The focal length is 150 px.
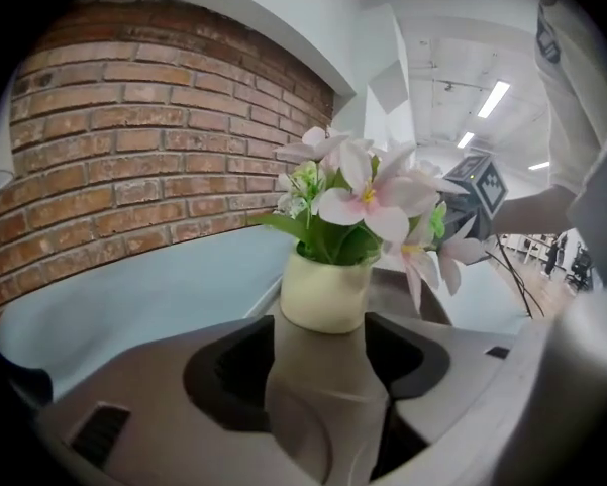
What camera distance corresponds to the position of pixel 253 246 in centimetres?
36.3

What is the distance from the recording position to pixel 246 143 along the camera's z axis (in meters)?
0.40

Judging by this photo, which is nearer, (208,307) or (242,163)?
(208,307)

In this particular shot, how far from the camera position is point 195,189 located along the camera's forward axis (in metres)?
0.34

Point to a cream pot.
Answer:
[325, 295]

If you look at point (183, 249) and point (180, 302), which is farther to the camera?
point (183, 249)

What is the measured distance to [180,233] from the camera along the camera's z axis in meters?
0.33

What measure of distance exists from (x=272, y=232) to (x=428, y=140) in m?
5.37

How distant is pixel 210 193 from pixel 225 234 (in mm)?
123

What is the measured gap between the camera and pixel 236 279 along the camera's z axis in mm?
231

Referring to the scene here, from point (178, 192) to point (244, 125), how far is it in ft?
0.87

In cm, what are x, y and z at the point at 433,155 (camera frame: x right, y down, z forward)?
(379.9, -260.9, 321.7)

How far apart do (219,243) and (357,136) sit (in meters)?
0.72

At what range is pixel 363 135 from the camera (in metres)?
0.58

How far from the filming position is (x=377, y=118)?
0.64 meters

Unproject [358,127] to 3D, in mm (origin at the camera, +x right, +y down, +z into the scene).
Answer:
(249, -540, 585)

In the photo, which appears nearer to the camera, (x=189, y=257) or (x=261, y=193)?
(x=189, y=257)

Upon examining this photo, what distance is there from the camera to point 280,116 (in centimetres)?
44.2
